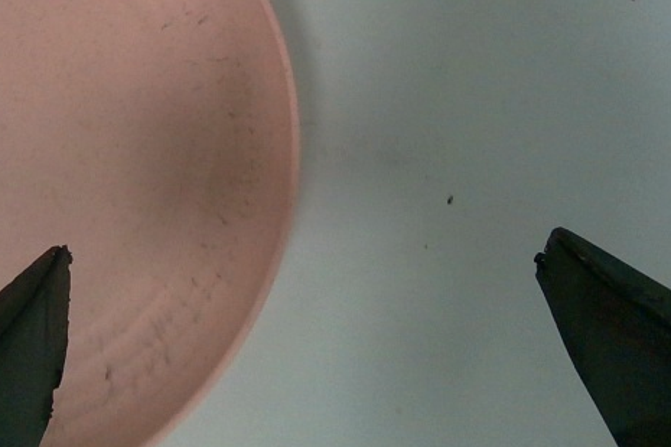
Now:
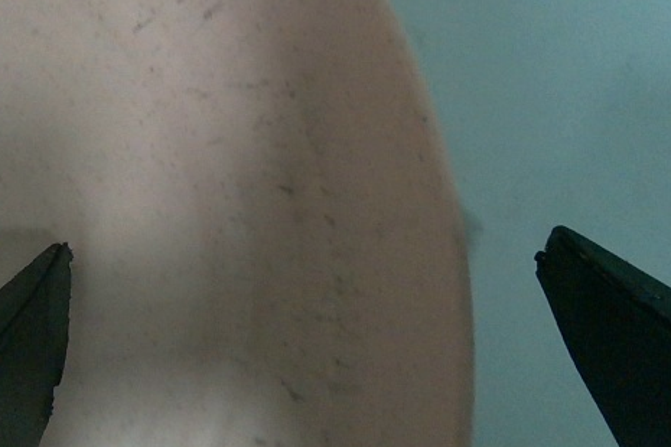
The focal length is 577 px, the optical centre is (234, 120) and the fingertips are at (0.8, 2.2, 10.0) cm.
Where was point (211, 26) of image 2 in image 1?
[201, 28]
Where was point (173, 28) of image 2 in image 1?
[182, 28]
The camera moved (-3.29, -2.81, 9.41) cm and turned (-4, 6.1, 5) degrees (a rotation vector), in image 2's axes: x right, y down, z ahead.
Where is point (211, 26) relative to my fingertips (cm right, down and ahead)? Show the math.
Match in image 1: (201, 28)
Lens distortion: small
Corrected for the turn = (201, 28) rotated by (4, -6.1, -5) degrees = (128, -9)
Shift in x = 128 − 211 = -83 px
Pixels from centre = 128 − 234 = -106 px
Depth = (focal length × move right − pixels from centre × move ahead) ÷ shift = (577 × (-3.29) − (-106) × 9.41) ÷ (-83) = (-1898.33 − (-997.46)) ÷ (-83) = -900.87 ÷ (-83) = 10.9 cm
Right of the camera = (x − centre x) × depth ÷ focal length = (211 − 234) × 10.9 ÷ 577 = -0.4 cm
Down from the camera = (y − centre y) × depth ÷ focal length = (26 − 120) × 10.9 ÷ 577 = -1.8 cm
Offset = (right, down, depth) − fingertips = (-0.4, -1.8, 10.9) − (0.8, 2.2, 10.0) = (-1.2, -4.0, 0.9) cm
Would the fingertips close on that exact spot? no
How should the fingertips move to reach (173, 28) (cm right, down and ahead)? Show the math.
Match in image 1: (182, 28)
Lens distortion: small
Corrected for the turn = (182, 28) rotated by (4, -6.1, -5) degrees = (108, -8)
Shift in x = 108 − 173 = -65 px
Pixels from centre = 108 − 234 = -126 px
Depth = (focal length × move right − pixels from centre × move ahead) ÷ shift = (577 × (-3.29) − (-126) × 9.41) ÷ (-65) = (-1898.33 − (-1185.66)) ÷ (-65) = -712.67 ÷ (-65) = 11.0 cm
Right of the camera = (x − centre x) × depth ÷ focal length = (173 − 234) × 11.0 ÷ 577 = -1.2 cm
Down from the camera = (y − centre y) × depth ÷ focal length = (28 − 120) × 11.0 ÷ 577 = -1.8 cm
Offset = (right, down, depth) − fingertips = (-1.2, -1.8, 11.0) − (0.8, 2.2, 10.0) = (-2.0, -4.0, 1.0) cm
Would the fingertips close on that exact spot? no
